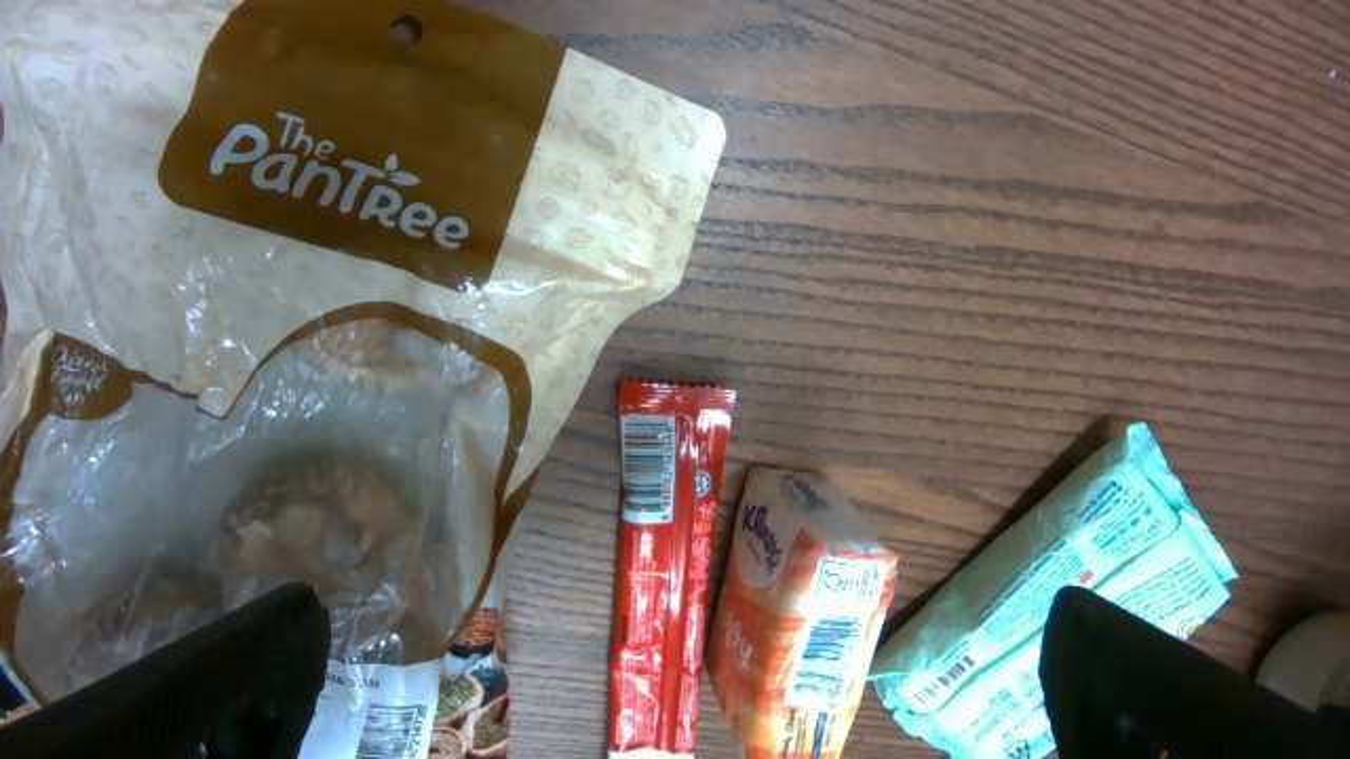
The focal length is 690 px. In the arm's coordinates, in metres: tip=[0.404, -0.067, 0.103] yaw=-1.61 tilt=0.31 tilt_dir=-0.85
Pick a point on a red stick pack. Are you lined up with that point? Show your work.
Red stick pack: at (671, 414)
Going straight down, the gripper lands at: (586, 407)
Gap right in the image ≈ 0.023 m
Gap up in the image ≈ -0.001 m
Image right, in the arm's axes = (cos(yaw), sin(yaw)) = (cos(-1.61), sin(-1.61)) = (-0.039, -0.999)
Image up, in the arm's axes = (-sin(yaw), cos(yaw)) = (0.999, -0.039)
Move = gap right · image right + gap up · image up = 0.023 · (-0.039, -0.999) + (-0.001) · (0.999, -0.039) = (-0.002, -0.023) m
Goal = tip + move = (0.404, -0.067) + (-0.002, -0.023) = (0.402, -0.090) m
Distance to move = √((-0.002)² + (-0.023)²) = 0.023 m
Lined up (within 0.02 m)? 0.023 ≥ 0.02, so no
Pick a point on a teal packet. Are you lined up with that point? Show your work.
Teal packet: at (1112, 538)
Going straight down, the gripper lands at: (586, 407)
Gap right in the image ≈ 0.169 m
Gap up in the image ≈ -0.047 m
Image right, in the arm's axes = (cos(yaw), sin(yaw)) = (cos(-1.61), sin(-1.61)) = (-0.039, -0.999)
Image up, in the arm's axes = (-sin(yaw), cos(yaw)) = (0.999, -0.039)
Move = gap right · image right + gap up · image up = 0.169 · (-0.039, -0.999) + (-0.047) · (0.999, -0.039) = (-0.054, -0.167) m
Goal = tip + move = (0.404, -0.067) + (-0.054, -0.167) = (0.350, -0.234) m
Distance to move = √((-0.054)² + (-0.167)²) = 0.176 m
Lined up (within 0.02 m)? 0.176 ≥ 0.02, so no
